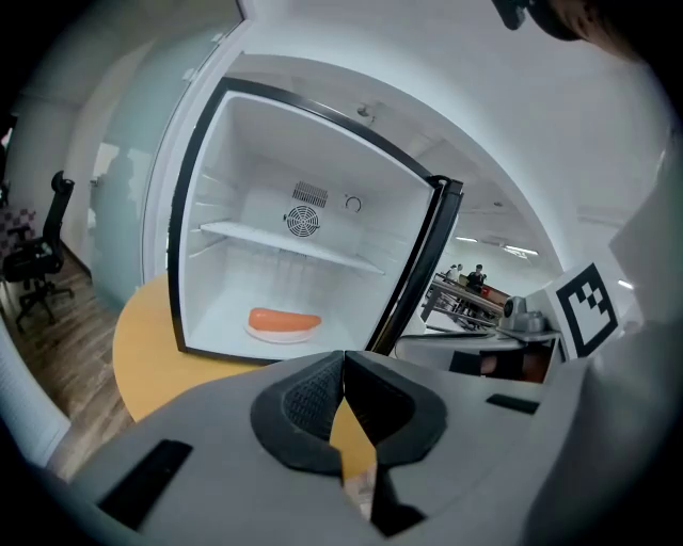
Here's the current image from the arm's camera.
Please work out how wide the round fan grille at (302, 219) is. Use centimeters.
8.3 centimeters
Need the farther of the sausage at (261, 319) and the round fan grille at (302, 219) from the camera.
the round fan grille
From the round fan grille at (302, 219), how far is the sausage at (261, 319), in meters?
0.271 meters
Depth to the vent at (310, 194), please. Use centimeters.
39.8 centimeters
